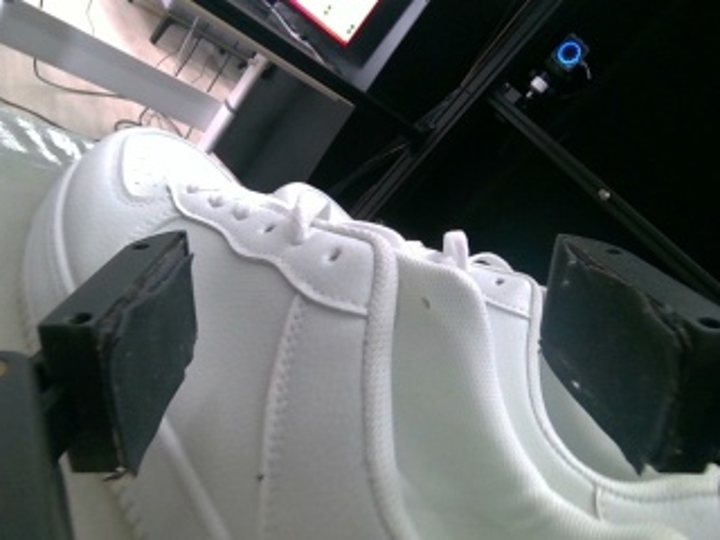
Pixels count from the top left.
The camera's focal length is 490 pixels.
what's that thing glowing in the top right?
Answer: it's a small device with a blue ring of light, mounted near a dark metal bar.
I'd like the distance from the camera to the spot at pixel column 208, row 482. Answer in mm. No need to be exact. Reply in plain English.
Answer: From the lens, the spot at pixel column 208, row 482 is about 122mm away.
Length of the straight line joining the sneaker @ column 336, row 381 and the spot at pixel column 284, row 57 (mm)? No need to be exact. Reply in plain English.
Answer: The real-world distance between the sneaker @ column 336, row 381 and the spot at pixel column 284, row 57 is approximately 1122mm.
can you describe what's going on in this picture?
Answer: a gripper with two dark jaws is positioned over a pair of white lace-up shoes. behind them there's a dark area with black metal bars, plus part of a screen and some cables on the floor.
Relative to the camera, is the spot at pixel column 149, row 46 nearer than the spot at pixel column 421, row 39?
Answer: No
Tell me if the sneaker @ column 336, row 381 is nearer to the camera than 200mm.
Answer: Yes
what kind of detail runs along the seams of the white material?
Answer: there are lines of small stitches along the seams.
